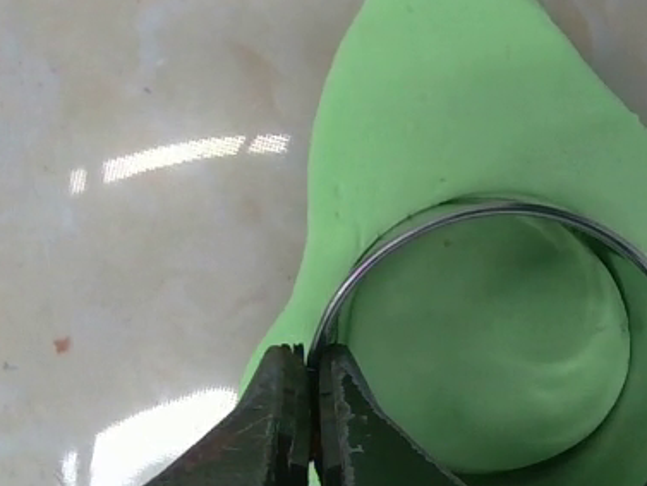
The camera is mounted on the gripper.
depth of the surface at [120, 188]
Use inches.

The depth is 6.8 in.

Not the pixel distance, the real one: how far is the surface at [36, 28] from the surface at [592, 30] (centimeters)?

Somewhere around 12.4 cm.

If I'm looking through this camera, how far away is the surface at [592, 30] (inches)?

The depth is 6.4 in.

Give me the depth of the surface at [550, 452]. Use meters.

The camera is 0.166 m from the surface at [550, 452].

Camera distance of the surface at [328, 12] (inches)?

I'd estimate 6.5 in.

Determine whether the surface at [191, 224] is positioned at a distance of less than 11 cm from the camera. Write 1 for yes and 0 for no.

0

